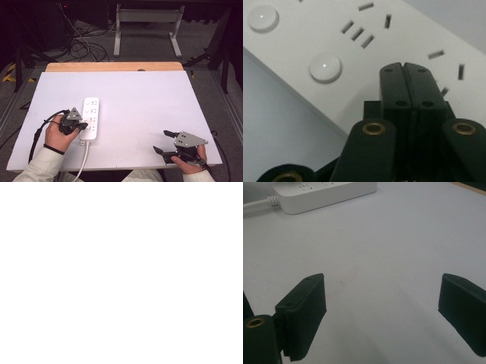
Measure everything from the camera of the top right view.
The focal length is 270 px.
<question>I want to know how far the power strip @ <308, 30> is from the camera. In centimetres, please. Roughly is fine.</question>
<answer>roughly 13 cm</answer>
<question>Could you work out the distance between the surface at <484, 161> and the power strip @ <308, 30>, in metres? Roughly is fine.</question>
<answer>roughly 0.10 m</answer>
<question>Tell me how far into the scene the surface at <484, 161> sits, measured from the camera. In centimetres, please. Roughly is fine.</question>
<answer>roughly 6 cm</answer>
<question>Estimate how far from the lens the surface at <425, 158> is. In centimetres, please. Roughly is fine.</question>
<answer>roughly 8 cm</answer>
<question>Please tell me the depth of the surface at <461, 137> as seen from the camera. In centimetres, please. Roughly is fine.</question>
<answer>roughly 7 cm</answer>
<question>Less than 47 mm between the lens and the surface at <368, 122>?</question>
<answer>nope</answer>
